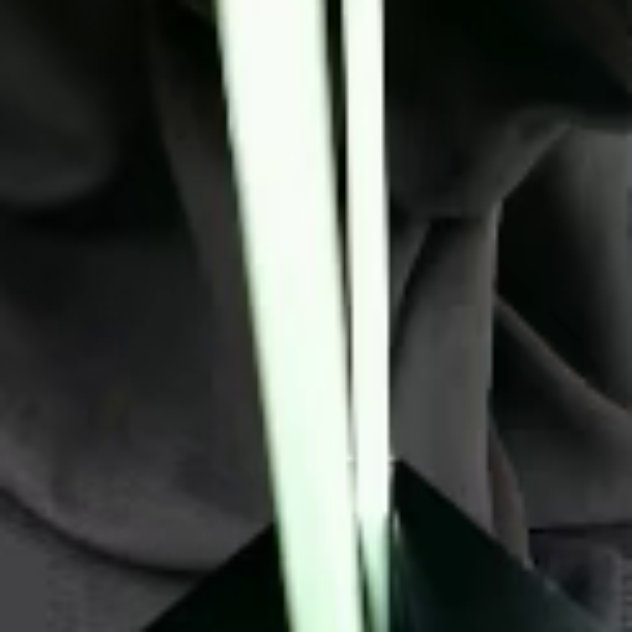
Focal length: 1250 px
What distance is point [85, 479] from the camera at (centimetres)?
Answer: 26.1 cm
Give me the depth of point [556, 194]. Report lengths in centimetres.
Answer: 30.1 cm
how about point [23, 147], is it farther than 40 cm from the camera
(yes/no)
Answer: no
